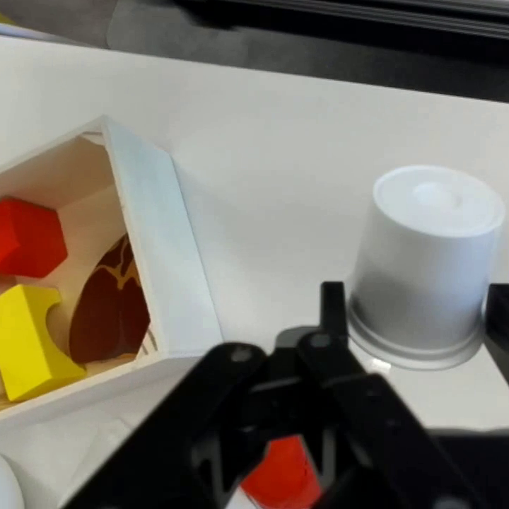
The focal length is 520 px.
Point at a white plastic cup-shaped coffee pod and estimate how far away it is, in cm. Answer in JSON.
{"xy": [429, 269], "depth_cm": 13.8}
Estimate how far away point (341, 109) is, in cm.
30.2
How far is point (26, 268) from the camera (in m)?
0.32
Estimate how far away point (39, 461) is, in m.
0.32
